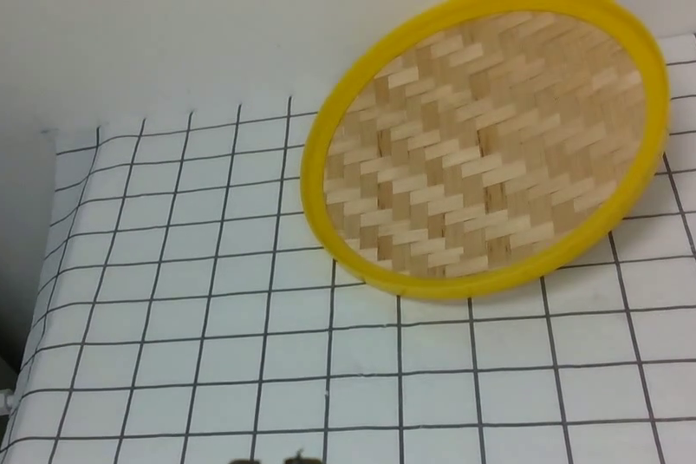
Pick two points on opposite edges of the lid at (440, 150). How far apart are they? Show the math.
Real size ≈ 26.3 cm
Opposite edges: (303, 150), (662, 150)
Apparent size = 662 - 303 = 359 px
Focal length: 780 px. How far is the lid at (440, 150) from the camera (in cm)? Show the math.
Distance = focal length × real size / apparent size = 780 × 26.3 / 359 = 57.1 cm
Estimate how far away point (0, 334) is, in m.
1.062
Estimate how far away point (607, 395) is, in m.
0.475
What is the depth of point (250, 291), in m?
0.596
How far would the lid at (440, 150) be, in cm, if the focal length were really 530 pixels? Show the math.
Distance = focal length × real size / apparent size = 530 × 26.3 / 359 = 38.8 cm
